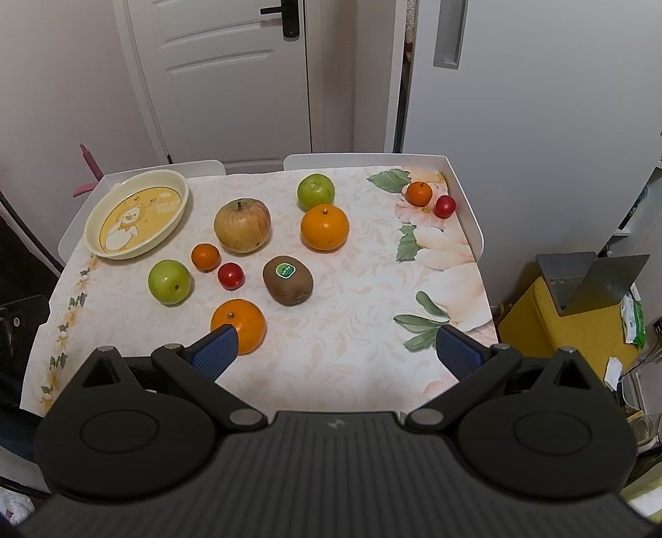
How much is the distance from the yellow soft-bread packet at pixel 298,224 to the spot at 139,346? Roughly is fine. I can't see the yellow soft-bread packet here.
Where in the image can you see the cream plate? 174,183
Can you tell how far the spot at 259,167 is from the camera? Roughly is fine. The distance from the camera to the spot at 259,167 is 59 in.
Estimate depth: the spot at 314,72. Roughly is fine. In camera coordinates, the spot at 314,72 has a depth of 44 in.
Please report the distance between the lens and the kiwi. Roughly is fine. From the look of it, the kiwi is 13 in from the camera.
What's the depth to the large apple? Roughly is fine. From the look of it, the large apple is 14 in from the camera.
